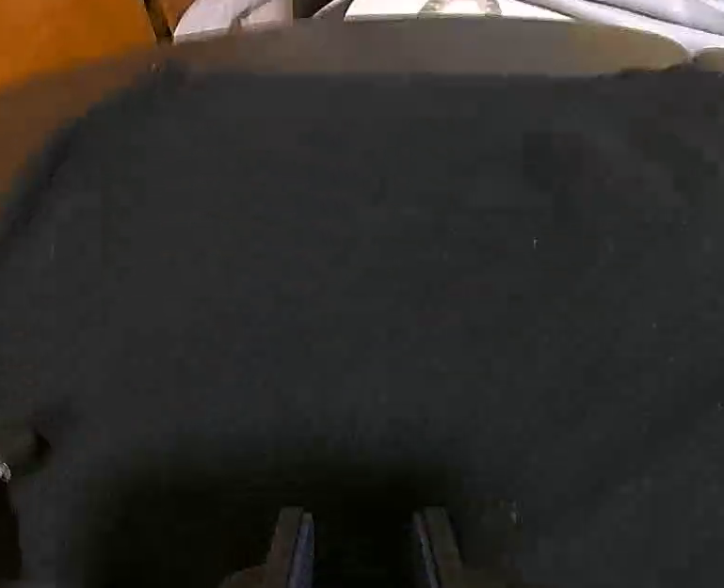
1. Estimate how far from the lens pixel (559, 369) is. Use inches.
about 6.8 in
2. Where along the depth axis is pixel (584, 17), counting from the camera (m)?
about 0.616 m
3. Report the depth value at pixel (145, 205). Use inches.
about 10.9 in
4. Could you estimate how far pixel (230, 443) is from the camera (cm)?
about 17.2 cm
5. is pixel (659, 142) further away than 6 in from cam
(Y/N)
Y
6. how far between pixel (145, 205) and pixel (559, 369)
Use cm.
about 21.0 cm
